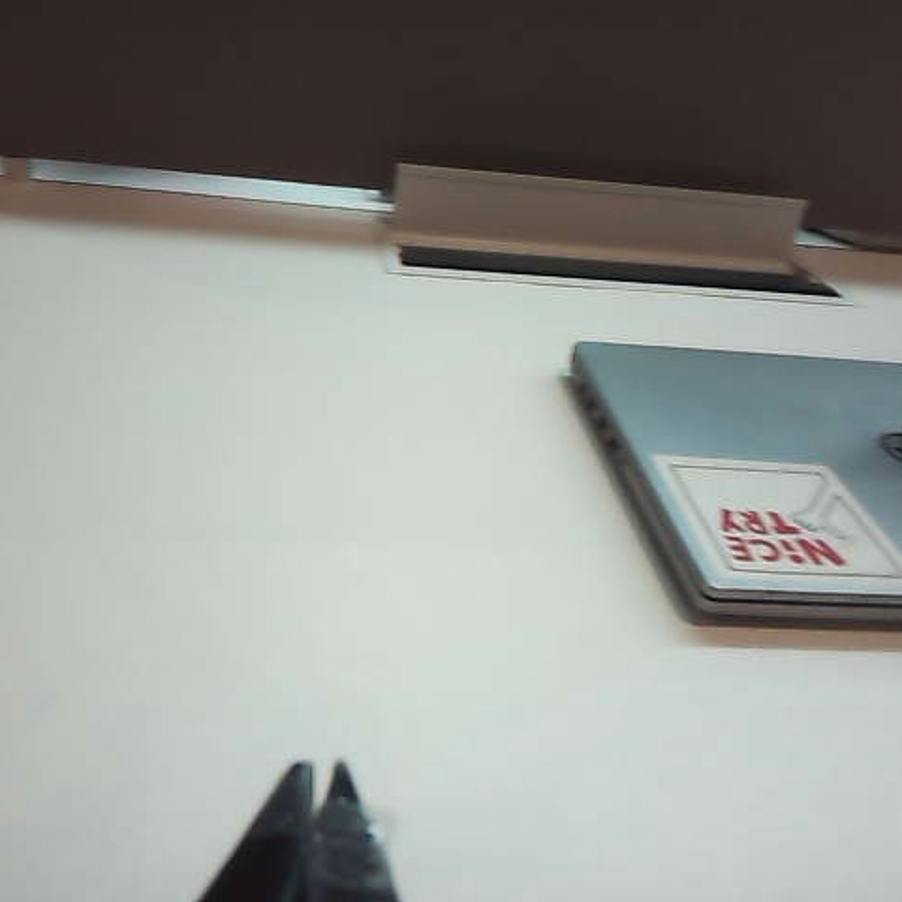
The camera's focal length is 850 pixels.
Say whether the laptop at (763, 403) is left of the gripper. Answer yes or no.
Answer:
no
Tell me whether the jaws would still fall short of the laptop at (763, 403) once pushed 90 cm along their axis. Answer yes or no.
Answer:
no
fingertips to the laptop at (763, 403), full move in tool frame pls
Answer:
right: 20.7 cm, down: 12.7 cm, forward: 36.8 cm
